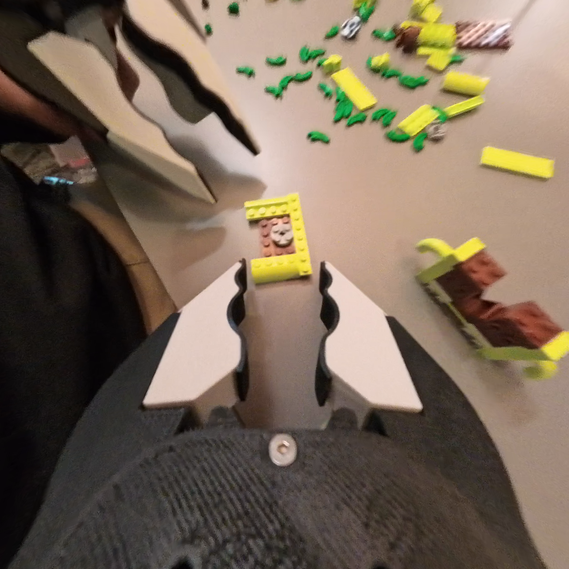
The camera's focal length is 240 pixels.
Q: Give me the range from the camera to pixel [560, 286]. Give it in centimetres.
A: 15.8 centimetres.
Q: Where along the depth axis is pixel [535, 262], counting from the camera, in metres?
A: 0.164 metres.
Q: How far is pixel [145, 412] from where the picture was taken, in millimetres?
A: 60 millimetres.
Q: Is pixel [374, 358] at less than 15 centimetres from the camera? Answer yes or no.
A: Yes.
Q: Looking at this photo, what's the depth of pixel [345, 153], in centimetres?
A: 19.5 centimetres.
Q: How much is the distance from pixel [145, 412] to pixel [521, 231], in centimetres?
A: 24.3 centimetres.
